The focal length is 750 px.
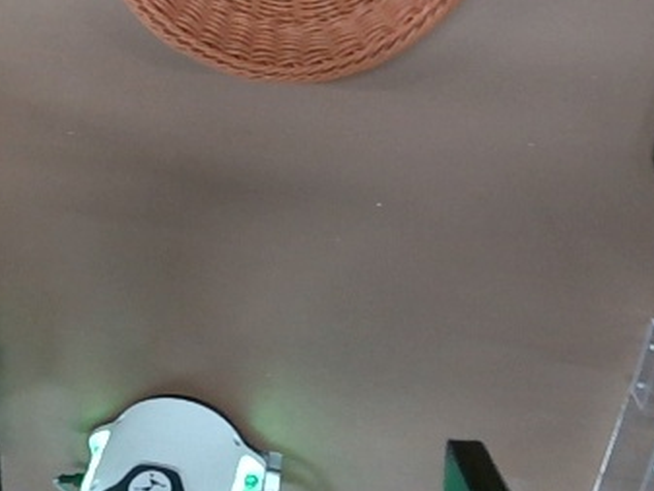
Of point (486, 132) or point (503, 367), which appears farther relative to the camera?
point (503, 367)

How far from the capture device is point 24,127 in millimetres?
645

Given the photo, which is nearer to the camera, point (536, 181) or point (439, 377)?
point (536, 181)

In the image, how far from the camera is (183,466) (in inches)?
27.51

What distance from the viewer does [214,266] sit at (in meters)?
0.695

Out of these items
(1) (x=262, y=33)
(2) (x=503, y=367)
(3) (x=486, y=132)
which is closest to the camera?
(1) (x=262, y=33)

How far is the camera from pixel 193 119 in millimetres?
628

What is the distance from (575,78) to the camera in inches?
23.03

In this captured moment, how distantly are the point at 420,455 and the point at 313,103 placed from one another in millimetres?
382

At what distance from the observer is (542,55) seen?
578 millimetres

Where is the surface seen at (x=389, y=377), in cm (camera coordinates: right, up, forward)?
(5.9, -12.6, 73.6)

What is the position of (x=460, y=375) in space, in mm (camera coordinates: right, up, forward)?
(125, -122, 726)

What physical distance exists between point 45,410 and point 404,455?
38.2 centimetres

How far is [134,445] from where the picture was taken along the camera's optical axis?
2.344 feet

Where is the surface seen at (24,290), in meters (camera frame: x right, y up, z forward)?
(-0.298, -0.044, 0.727)

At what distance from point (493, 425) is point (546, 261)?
0.188 m

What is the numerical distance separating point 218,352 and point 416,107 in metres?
0.311

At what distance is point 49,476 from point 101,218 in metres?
0.348

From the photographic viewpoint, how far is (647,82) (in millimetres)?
581

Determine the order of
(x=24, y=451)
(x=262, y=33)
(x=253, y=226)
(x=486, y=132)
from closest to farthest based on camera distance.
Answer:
1. (x=262, y=33)
2. (x=486, y=132)
3. (x=253, y=226)
4. (x=24, y=451)

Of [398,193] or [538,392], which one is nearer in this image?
[398,193]

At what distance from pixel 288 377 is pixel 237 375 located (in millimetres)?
51

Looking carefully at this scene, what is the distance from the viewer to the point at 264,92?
2.004 feet
